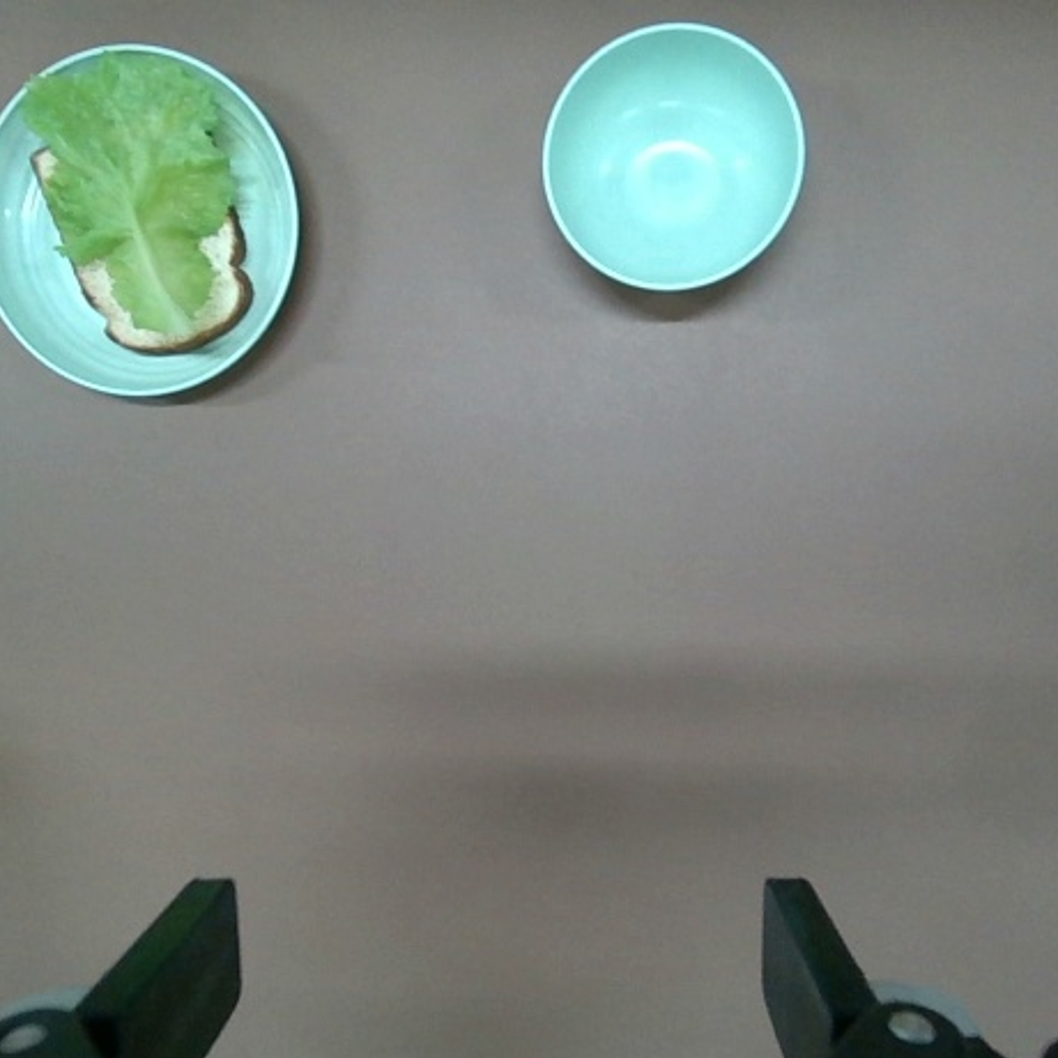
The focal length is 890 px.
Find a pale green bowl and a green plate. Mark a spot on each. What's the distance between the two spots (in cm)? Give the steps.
Pale green bowl: pixel (672, 150), depth ≈ 49.9 cm
Green plate: pixel (28, 277), depth ≈ 53.5 cm
Gap in the image plane ≈ 39.0 cm
Depth gap = 53.5 - 49.9 = 3.6 cm
Straight-line distance = sqrt(gap in the image plane^2 + depth gap^2) = sqrt(39.0^2 + 3.6^2) = 39.2 cm
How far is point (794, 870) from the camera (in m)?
0.545
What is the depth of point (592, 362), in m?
0.525
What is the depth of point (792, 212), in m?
0.507
